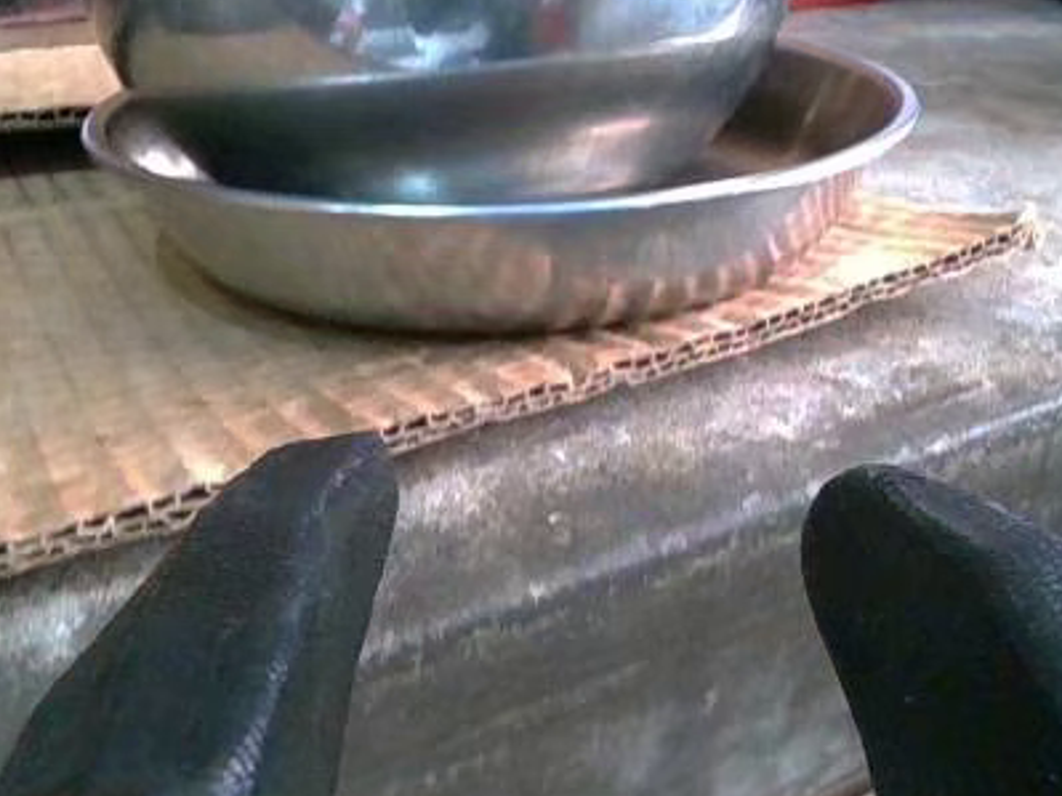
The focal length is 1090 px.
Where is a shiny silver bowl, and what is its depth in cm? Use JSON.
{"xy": [448, 38], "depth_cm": 17.2}
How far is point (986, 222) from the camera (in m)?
0.22
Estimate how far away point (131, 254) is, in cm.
22.8
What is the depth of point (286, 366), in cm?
18.0
